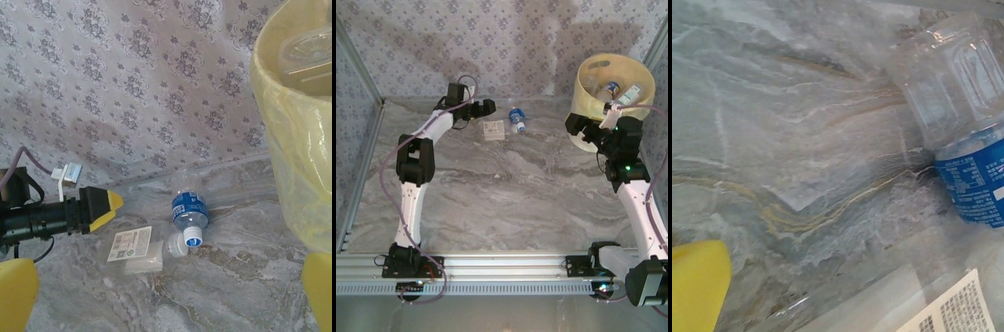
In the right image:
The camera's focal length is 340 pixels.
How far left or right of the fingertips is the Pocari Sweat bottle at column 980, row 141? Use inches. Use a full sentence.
The sideways correction needed to align the end effector with the Pocari Sweat bottle at column 980, row 141 is 2 inches right.
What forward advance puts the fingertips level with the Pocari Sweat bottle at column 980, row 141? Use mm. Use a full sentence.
The fingertips would draw level with the Pocari Sweat bottle at column 980, row 141 after a forward move of 97 millimeters.
